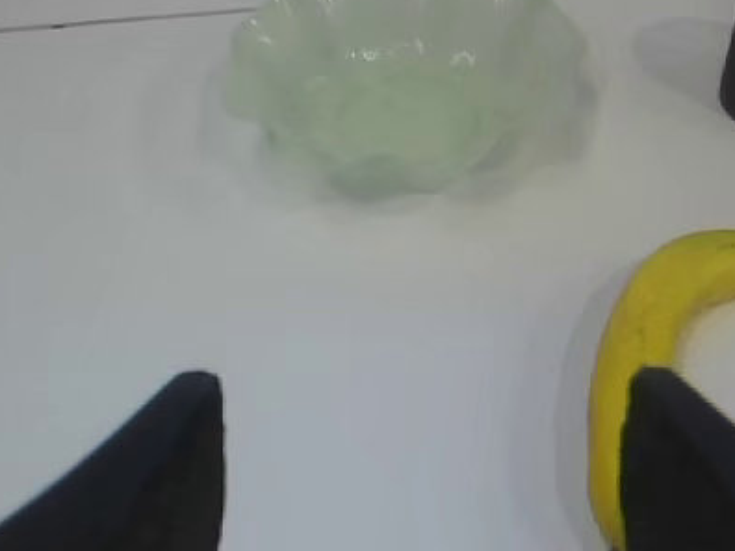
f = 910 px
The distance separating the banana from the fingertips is 14.1 inches.
